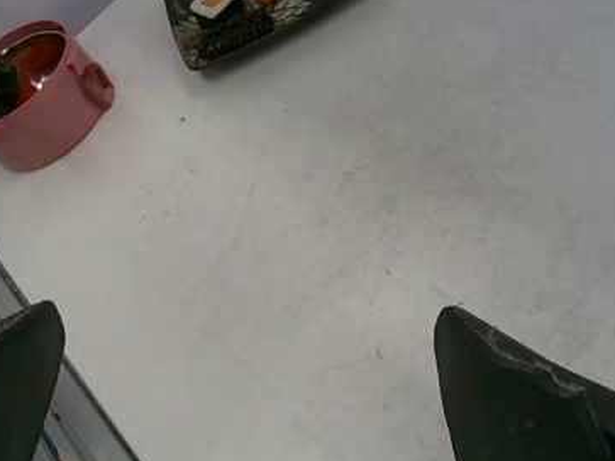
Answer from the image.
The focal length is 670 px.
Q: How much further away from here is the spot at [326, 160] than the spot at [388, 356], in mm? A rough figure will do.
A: About 106 millimeters.
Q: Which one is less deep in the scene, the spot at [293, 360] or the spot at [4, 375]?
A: The spot at [4, 375].
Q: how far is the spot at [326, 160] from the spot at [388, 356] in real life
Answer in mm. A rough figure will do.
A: About 173 millimeters.
